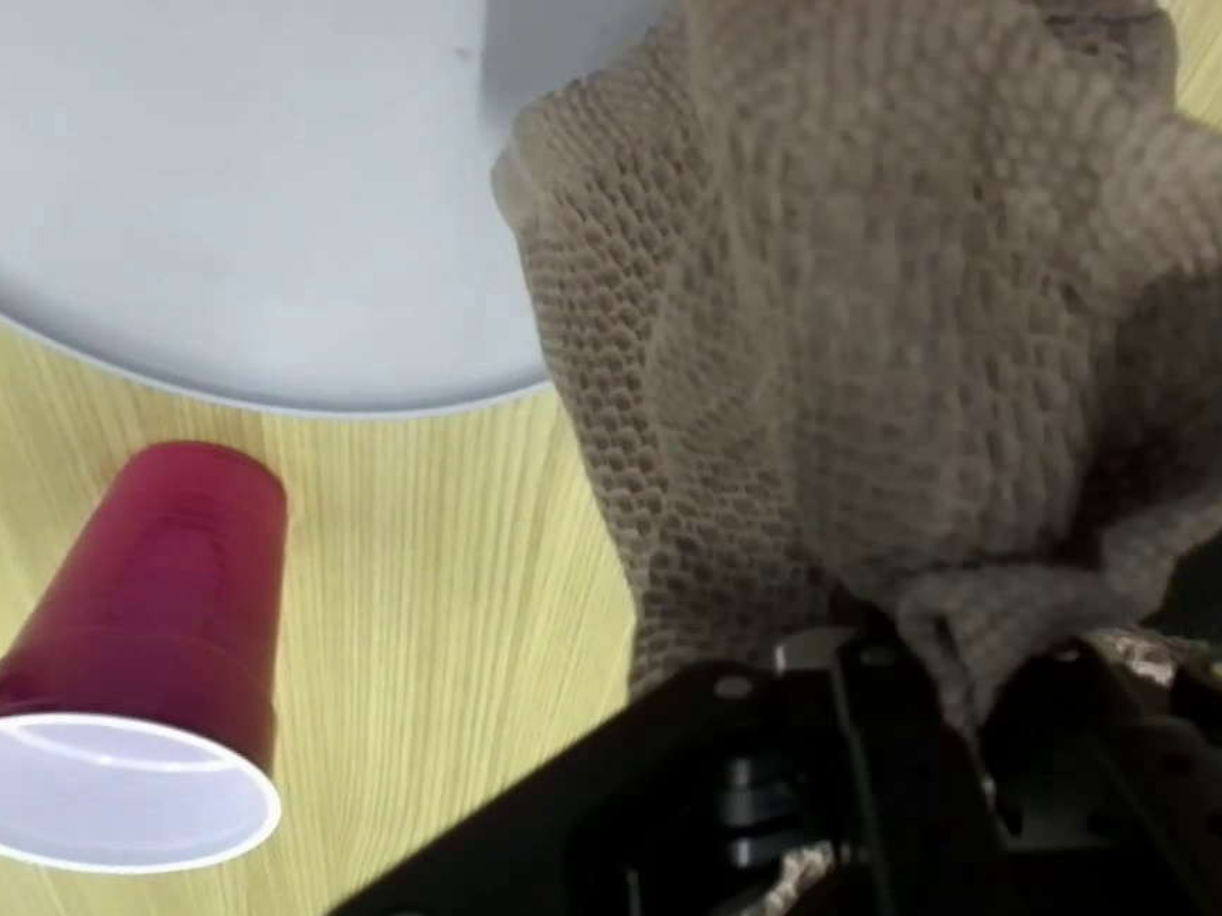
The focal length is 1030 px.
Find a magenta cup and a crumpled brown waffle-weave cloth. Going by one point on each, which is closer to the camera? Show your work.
Magenta cup: pixel (145, 610), depth ~ 29.9 cm
Crumpled brown waffle-weave cloth: pixel (927, 282), depth ~ 13.1 cm
Compare the depths: 13.1 < 29.9
Closer: crumpled brown waffle-weave cloth
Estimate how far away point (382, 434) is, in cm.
36.3
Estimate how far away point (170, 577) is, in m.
0.312
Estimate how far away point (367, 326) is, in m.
0.323
